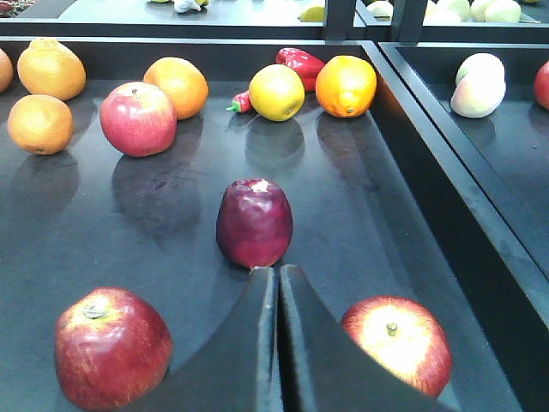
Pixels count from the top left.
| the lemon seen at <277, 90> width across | 8cm |
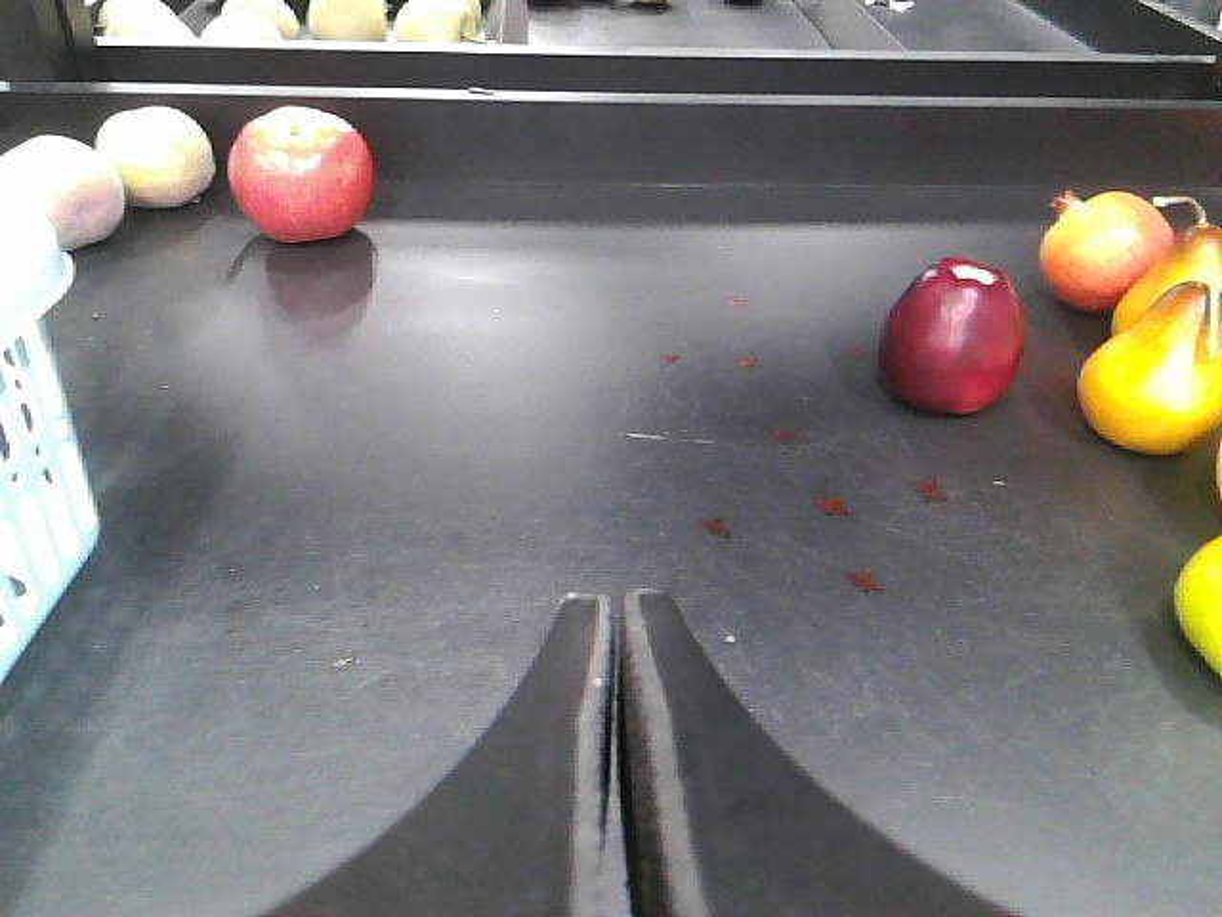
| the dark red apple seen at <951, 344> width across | 8cm |
